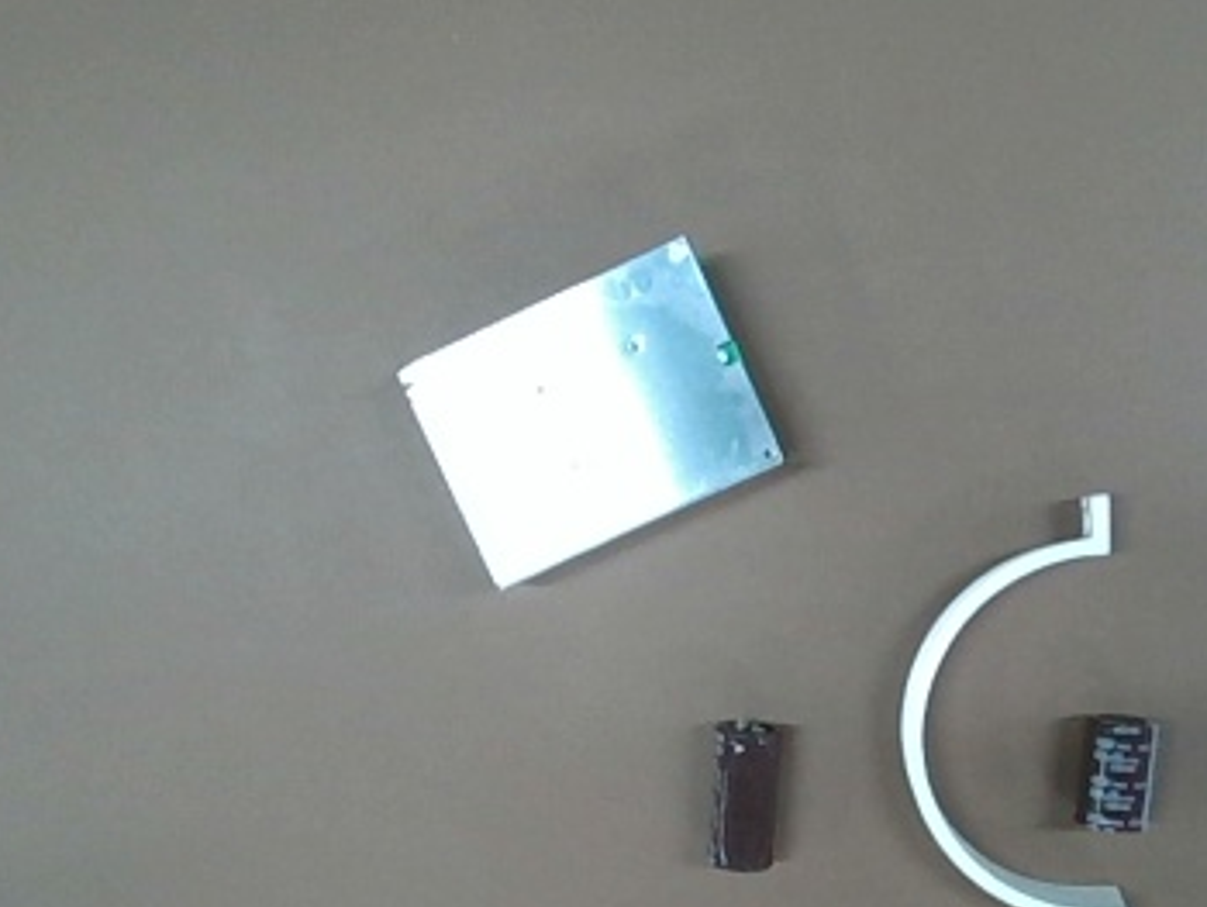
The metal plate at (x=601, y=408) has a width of 12.8 centimetres.
